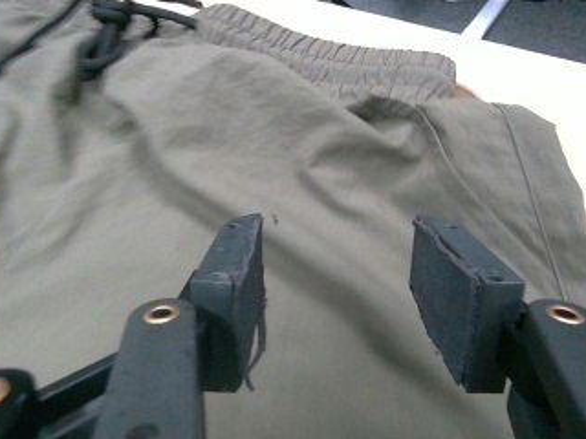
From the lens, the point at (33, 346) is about 162 mm away.
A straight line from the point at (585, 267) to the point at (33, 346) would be 236 mm long.
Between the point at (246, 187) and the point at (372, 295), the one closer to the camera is the point at (372, 295).
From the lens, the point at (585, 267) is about 171 mm away.
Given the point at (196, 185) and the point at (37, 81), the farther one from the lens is the point at (37, 81).
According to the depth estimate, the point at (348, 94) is 243 mm from the camera.
